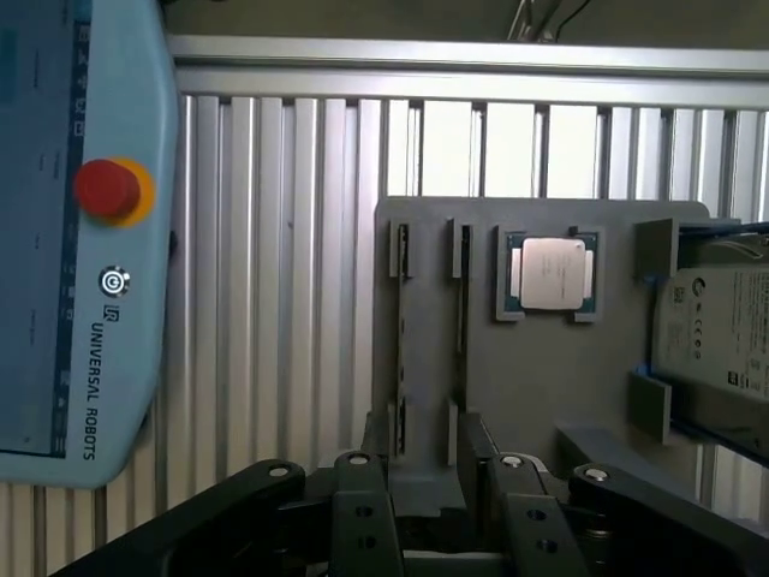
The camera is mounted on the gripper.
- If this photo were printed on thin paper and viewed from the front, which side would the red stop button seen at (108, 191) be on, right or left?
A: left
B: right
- A
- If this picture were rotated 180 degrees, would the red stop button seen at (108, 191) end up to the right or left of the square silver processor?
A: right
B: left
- A
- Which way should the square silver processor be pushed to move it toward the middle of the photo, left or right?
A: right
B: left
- B
